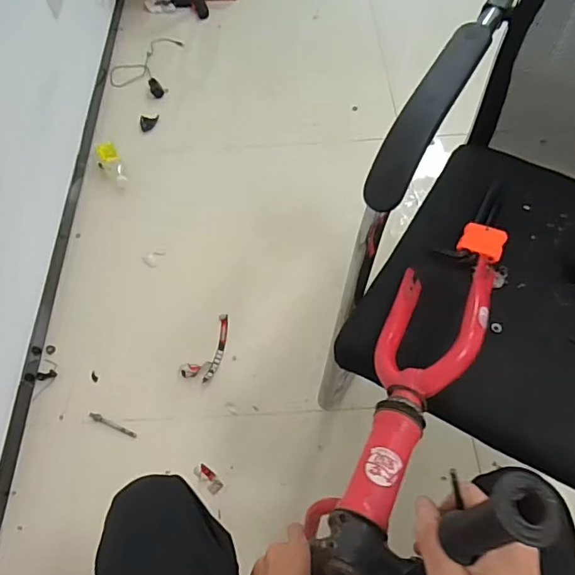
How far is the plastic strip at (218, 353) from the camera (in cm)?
110.5
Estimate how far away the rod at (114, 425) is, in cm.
102.5
